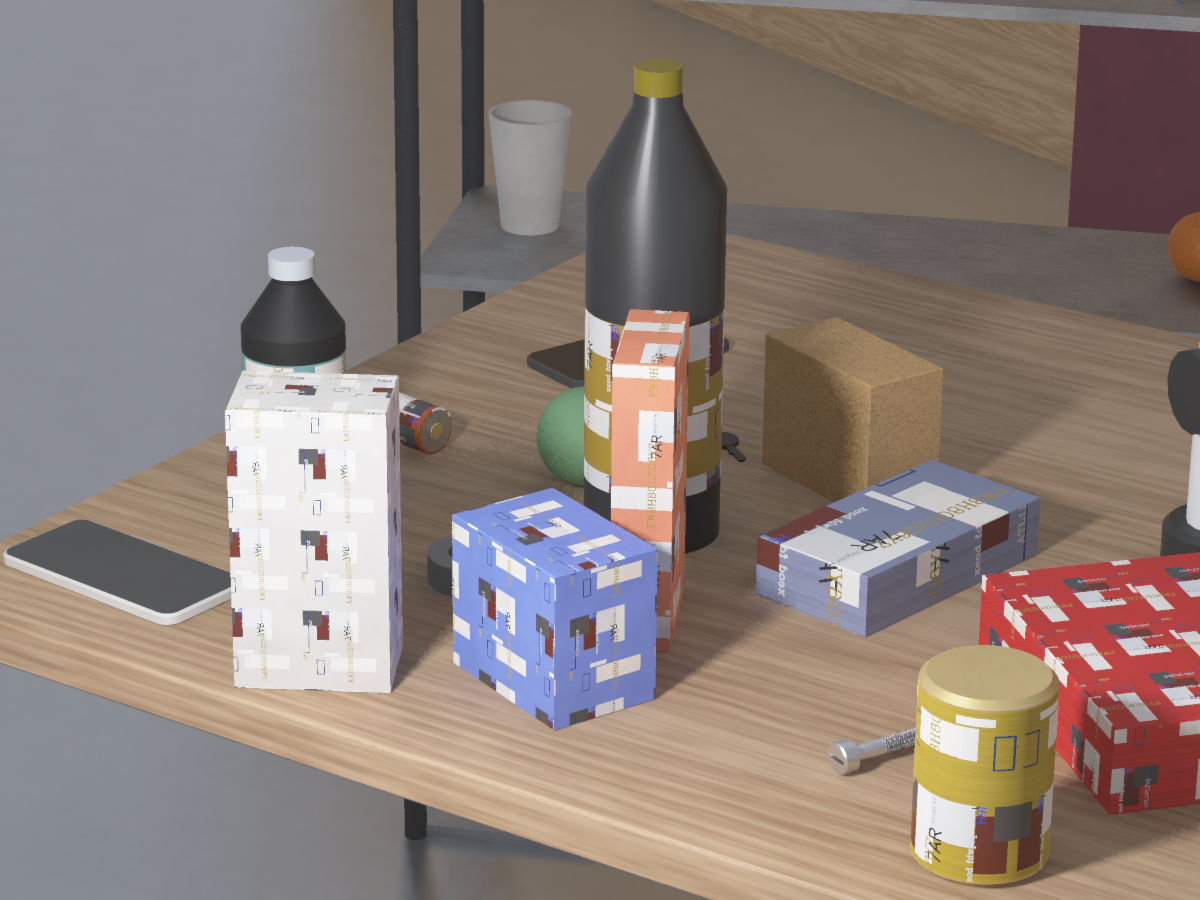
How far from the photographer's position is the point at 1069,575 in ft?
6.978

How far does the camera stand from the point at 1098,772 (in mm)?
1973

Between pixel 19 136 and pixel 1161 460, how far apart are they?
334.9 cm

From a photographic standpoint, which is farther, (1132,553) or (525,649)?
(1132,553)

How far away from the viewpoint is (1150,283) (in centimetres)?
323.5

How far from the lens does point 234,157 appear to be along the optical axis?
17.726ft

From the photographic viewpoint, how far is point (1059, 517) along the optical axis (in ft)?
7.674

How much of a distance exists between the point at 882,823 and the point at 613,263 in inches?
17.07

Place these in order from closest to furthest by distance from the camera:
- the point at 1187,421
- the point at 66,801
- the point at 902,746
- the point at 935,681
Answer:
the point at 935,681
the point at 902,746
the point at 1187,421
the point at 66,801

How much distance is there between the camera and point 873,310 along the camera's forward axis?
2.693 m

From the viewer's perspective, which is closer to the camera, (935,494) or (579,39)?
(935,494)

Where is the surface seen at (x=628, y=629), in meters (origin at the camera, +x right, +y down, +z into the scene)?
(0.016, 0.103, 2.059)

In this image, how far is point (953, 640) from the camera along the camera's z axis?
216.7 centimetres

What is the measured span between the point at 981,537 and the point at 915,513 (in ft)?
0.145

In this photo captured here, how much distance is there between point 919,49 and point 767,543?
3.518 m

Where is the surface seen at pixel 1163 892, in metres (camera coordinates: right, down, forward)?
(0.297, 0.233, 1.887)

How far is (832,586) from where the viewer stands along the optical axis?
2.176 metres
